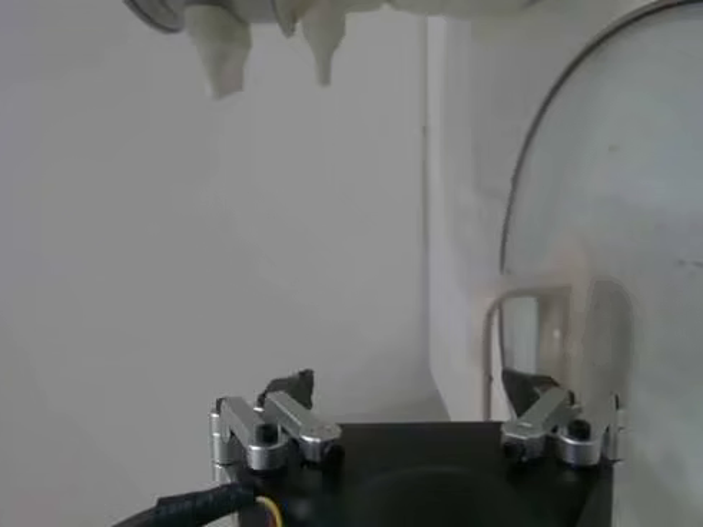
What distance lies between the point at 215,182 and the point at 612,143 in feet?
1.638

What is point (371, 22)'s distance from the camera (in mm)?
558

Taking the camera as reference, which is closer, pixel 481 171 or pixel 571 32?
pixel 571 32

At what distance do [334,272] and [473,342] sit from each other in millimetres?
259

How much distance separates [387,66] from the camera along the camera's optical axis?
0.573 m

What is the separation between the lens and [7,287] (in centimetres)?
63.9

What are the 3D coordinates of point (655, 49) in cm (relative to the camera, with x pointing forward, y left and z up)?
(16.7, -11.3, 8.0)

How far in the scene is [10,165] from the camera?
0.595m

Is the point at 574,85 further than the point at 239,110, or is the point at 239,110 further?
the point at 239,110

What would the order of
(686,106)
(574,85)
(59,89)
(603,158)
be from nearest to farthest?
(686,106), (603,158), (574,85), (59,89)

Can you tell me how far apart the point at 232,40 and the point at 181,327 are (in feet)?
1.564

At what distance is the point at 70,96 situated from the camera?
57.4 cm

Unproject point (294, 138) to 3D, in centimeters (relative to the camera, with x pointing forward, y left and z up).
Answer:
(59.4, 7.0, 15.6)

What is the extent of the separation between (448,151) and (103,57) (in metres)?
0.412

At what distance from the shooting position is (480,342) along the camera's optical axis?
0.411 metres

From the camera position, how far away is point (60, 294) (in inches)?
25.28

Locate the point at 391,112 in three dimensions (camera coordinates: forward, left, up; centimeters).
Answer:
(58.9, -5.1, 18.9)

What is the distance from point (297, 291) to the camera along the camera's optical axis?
650 mm

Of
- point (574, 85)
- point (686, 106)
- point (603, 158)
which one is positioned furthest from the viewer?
point (574, 85)

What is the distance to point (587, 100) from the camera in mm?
215

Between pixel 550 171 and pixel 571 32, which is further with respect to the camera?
pixel 550 171

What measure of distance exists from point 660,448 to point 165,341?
2.028 feet

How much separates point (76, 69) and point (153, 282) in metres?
0.267
